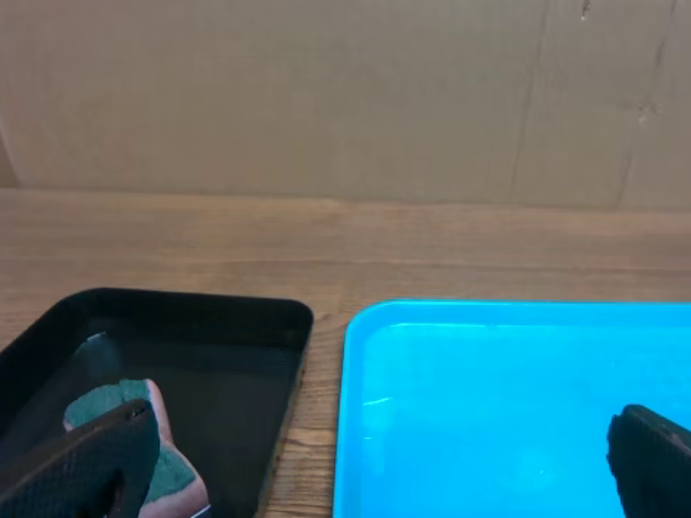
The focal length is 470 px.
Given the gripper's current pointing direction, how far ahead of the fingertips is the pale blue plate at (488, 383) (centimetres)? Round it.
19

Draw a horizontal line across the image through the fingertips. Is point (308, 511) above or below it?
below

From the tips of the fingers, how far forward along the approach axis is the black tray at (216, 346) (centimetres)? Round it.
22

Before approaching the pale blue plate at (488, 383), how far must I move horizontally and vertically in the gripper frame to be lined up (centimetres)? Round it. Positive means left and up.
(-7, -15)

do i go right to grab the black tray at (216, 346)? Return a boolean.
false

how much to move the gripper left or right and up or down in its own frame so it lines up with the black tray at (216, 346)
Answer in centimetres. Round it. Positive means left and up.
(13, -14)

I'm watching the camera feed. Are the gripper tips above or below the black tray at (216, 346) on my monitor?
below

